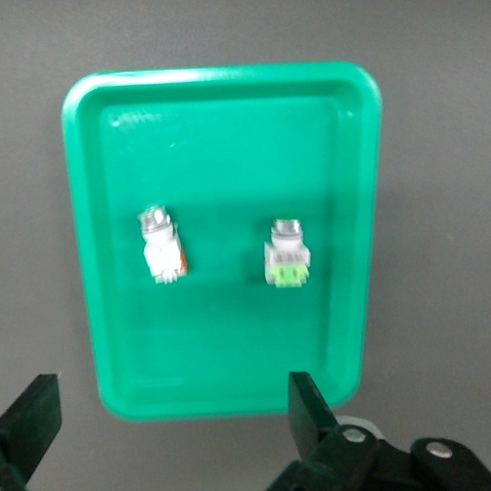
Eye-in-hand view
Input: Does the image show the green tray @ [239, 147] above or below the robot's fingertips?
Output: In the image, the green tray @ [239, 147] is above the robot's fingertips.
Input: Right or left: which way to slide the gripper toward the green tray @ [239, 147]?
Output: Right, judging by the image.
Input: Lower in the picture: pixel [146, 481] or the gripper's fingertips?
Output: Pixel [146, 481] is lower in the picture.
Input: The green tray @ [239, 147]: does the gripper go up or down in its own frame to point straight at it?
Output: The gripper should go up.
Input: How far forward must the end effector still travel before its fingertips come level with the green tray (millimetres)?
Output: About 208 millimeters, forward only.
